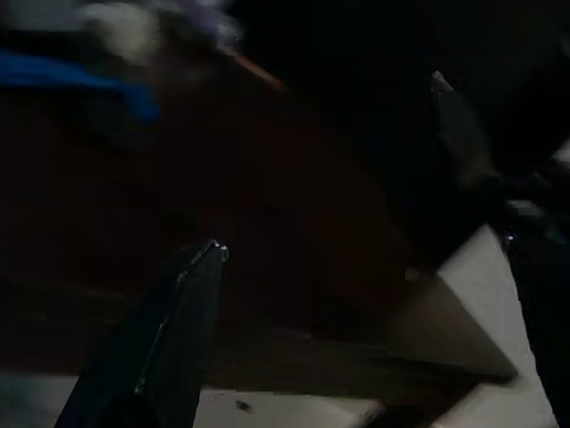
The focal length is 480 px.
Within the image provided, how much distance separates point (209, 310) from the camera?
0.336 ft

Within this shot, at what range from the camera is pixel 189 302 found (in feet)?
0.287

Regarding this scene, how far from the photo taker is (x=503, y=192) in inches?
9.48

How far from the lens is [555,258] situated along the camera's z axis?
88mm

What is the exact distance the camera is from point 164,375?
0.251 feet

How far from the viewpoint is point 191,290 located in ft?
0.292

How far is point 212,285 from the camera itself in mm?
104

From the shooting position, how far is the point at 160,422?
74 millimetres

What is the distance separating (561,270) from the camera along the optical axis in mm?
84

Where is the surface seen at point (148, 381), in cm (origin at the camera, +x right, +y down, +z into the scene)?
(-1.9, 2.4, 7.2)

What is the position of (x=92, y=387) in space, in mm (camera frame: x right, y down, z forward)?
(-27, 24, 71)
